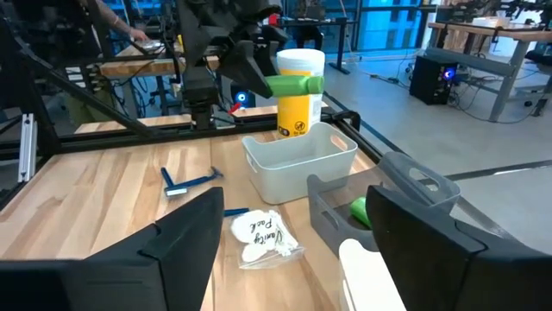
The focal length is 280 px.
Please check if the fingers are aligned to the green tube located at <288, 85> within 2.3 cm. Yes or no? -> Yes
